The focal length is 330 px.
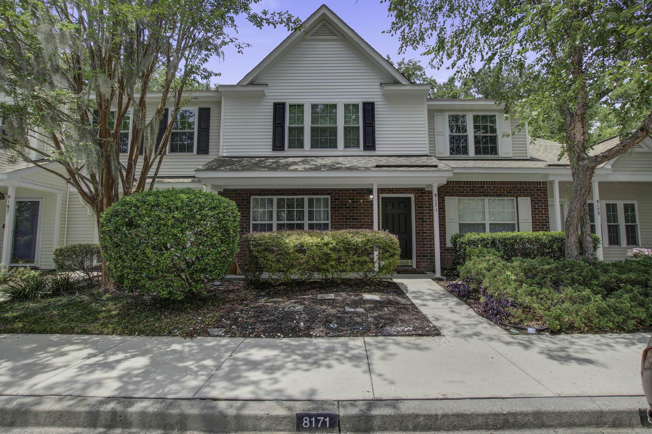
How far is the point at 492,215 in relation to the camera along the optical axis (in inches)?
395

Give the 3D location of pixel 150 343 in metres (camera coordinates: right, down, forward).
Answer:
(-2.24, 1.62, 4.18)

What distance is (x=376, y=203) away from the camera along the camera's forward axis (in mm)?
8383

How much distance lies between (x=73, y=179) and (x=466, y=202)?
10.1 m

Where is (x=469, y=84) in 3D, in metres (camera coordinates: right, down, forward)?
(4.59, -4.22, 10.45)

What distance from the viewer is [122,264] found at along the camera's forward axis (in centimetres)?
529

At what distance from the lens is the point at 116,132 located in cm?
686

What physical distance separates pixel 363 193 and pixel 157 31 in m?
6.36

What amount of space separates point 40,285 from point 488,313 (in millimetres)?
8470

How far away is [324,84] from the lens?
1034 centimetres

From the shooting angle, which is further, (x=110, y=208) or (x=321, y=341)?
(x=110, y=208)

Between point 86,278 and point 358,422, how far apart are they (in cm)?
785

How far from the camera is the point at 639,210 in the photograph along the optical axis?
11.0 meters

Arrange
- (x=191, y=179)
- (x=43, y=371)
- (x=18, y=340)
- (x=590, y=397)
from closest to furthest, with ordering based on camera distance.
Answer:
(x=590, y=397), (x=43, y=371), (x=18, y=340), (x=191, y=179)

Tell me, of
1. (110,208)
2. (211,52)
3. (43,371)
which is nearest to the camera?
(43,371)

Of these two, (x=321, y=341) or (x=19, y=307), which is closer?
(x=321, y=341)

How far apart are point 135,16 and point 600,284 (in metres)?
9.45

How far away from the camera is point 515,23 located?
27.1 ft

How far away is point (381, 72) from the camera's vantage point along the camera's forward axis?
34.0ft

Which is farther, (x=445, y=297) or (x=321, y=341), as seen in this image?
(x=445, y=297)

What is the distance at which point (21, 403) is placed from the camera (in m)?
2.80

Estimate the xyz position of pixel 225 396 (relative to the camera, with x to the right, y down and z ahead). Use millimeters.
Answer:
(-885, 1574, 2877)

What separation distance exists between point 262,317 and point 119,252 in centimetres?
255
